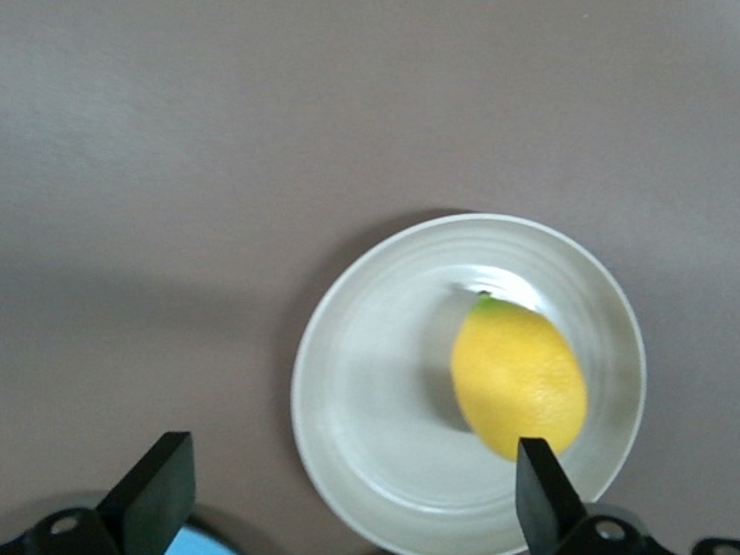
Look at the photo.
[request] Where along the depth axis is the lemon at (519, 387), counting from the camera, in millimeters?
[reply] 261 mm.
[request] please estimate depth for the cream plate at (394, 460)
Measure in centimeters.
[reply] 31.1 cm.
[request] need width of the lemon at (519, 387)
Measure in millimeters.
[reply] 71 mm.
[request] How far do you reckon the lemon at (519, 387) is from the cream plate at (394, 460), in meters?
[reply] 0.095 m.
